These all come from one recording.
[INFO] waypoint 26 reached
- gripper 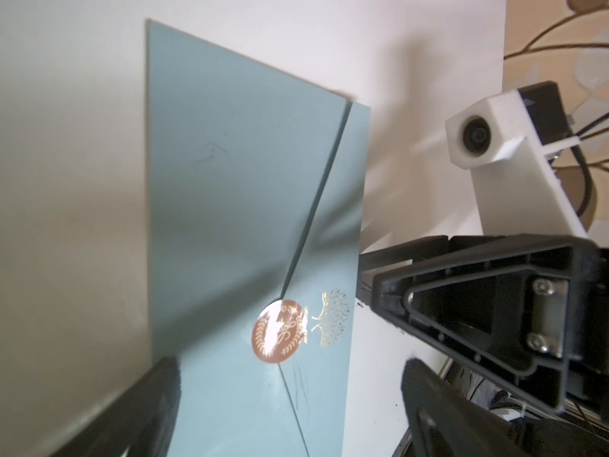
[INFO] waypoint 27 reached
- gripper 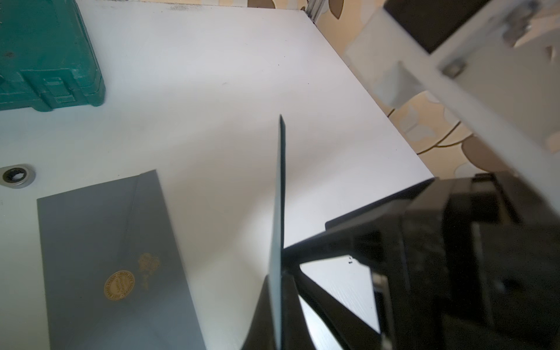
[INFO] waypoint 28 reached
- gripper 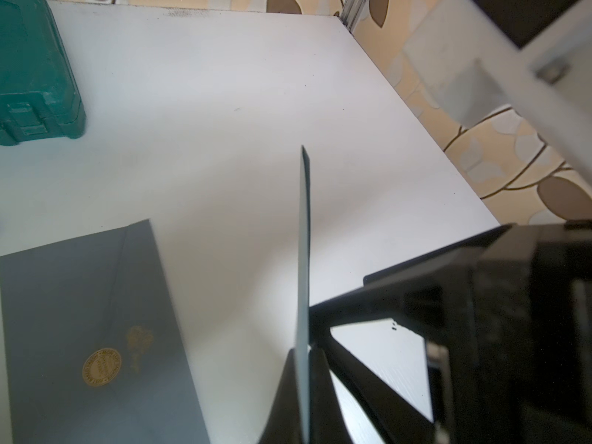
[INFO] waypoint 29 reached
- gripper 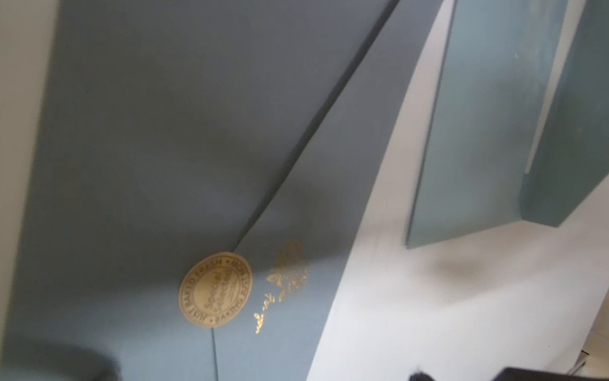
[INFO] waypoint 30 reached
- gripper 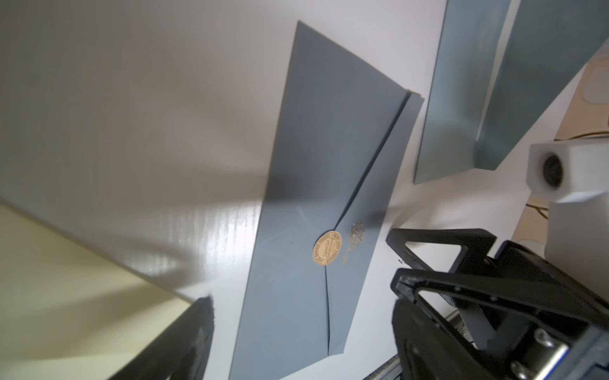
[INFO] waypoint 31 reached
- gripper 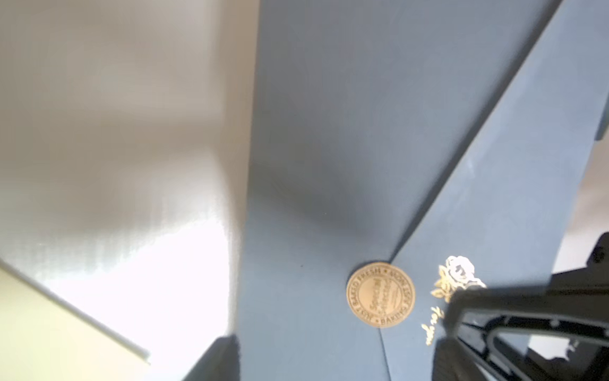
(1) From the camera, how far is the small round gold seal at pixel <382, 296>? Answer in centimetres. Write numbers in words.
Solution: fourteen centimetres
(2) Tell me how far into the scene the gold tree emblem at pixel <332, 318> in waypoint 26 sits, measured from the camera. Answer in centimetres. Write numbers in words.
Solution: fifteen centimetres
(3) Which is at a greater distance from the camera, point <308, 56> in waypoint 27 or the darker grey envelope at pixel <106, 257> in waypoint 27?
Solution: point <308, 56> in waypoint 27
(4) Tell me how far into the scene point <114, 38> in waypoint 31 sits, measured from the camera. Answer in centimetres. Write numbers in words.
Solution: twelve centimetres
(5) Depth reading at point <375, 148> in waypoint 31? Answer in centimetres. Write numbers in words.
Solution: twelve centimetres
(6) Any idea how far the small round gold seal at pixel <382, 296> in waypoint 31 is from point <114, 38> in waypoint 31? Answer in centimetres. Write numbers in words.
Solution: thirteen centimetres
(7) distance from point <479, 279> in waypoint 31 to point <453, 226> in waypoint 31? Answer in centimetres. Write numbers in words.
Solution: two centimetres
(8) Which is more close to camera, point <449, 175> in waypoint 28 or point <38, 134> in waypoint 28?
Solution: point <38, 134> in waypoint 28
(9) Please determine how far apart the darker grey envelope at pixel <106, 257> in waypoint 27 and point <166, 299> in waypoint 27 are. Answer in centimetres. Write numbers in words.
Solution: seven centimetres
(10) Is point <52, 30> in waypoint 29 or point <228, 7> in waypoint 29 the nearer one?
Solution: point <52, 30> in waypoint 29
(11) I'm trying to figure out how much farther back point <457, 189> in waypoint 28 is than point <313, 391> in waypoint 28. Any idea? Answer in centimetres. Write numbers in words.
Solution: thirty-eight centimetres
